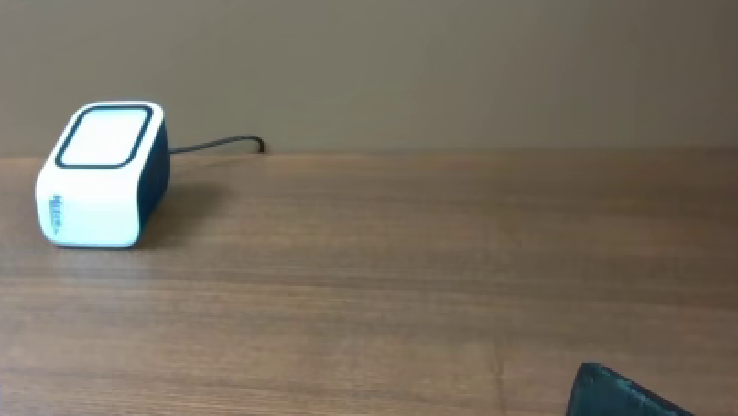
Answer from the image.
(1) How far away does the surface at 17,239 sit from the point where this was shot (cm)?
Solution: 48.1 cm.
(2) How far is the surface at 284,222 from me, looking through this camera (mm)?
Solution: 507 mm.
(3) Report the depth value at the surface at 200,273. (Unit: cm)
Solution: 44.0 cm.
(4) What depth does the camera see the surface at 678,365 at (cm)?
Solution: 36.7 cm.
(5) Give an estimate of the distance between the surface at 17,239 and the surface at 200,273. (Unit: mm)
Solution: 184 mm.
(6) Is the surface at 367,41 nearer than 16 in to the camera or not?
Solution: No.
